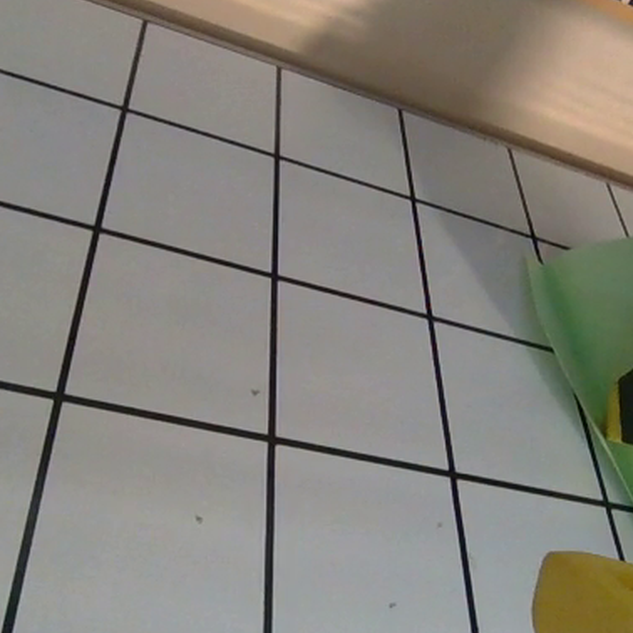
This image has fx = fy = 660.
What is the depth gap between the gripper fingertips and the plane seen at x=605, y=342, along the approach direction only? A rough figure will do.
30 cm.

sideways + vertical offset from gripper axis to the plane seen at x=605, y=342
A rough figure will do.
Right: 22 cm; down: 11 cm.

